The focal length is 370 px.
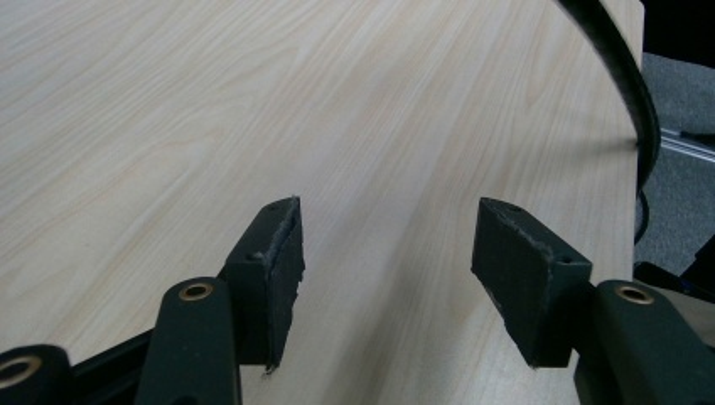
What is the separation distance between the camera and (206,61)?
258 mm

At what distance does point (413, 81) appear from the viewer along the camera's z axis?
24.9 cm

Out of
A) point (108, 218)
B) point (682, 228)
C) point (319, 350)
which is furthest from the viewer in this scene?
point (682, 228)

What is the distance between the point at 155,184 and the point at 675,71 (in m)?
1.756

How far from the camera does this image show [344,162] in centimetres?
20.6

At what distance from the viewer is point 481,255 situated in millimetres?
102

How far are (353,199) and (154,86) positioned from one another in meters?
0.161

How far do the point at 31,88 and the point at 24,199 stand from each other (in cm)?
9.8

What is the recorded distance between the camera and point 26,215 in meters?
0.183

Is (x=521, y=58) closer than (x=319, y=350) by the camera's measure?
No

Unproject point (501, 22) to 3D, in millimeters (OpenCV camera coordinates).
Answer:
(117, -146, 295)

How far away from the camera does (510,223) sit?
0.087 m

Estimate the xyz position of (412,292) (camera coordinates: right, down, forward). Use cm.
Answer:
(2.4, 4.0, 16.4)

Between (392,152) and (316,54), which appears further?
(316,54)

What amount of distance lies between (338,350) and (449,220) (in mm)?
83

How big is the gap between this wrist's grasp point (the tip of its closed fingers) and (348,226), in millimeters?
71

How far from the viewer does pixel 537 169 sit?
206 millimetres

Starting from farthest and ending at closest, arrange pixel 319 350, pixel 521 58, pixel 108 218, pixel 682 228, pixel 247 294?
pixel 682 228 > pixel 521 58 > pixel 108 218 > pixel 319 350 > pixel 247 294

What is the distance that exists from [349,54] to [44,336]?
234 millimetres

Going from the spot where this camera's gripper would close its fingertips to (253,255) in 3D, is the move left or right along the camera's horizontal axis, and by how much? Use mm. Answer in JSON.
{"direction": "left", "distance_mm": 30}

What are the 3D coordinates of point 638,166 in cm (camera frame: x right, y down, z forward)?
(16.6, -2.2, 21.5)

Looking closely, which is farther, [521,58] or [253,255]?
[521,58]

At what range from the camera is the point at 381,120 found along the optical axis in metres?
0.227

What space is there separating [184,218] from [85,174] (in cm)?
6.8

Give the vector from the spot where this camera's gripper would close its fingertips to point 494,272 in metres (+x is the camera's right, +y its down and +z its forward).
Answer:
(0.025, 0.010, -0.021)

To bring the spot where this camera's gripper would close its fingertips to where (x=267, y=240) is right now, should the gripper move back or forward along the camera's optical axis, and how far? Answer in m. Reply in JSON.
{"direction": "back", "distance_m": 0.034}

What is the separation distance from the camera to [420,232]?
182 mm
